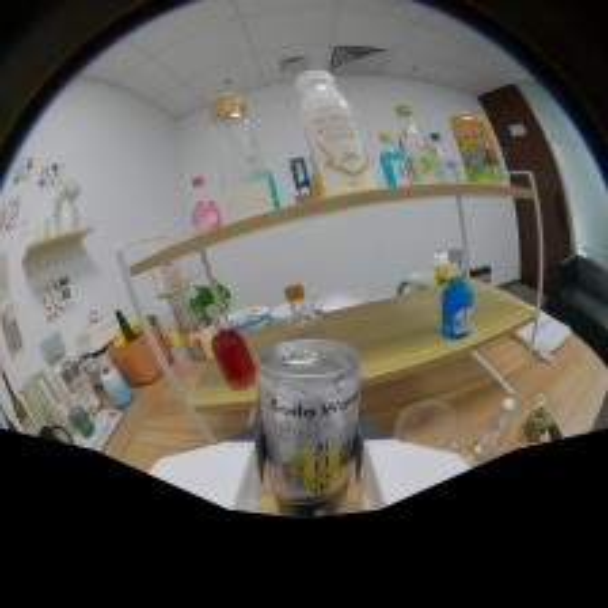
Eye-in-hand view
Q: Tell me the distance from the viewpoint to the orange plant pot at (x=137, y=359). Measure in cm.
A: around 56 cm
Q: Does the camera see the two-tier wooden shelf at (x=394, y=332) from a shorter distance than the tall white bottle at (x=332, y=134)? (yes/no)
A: no
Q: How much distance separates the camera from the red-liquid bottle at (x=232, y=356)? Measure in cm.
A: around 24 cm
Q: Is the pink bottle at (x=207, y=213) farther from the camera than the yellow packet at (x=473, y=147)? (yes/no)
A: yes
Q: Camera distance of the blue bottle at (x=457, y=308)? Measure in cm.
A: around 22 cm
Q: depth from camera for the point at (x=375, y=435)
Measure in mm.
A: around 97 mm
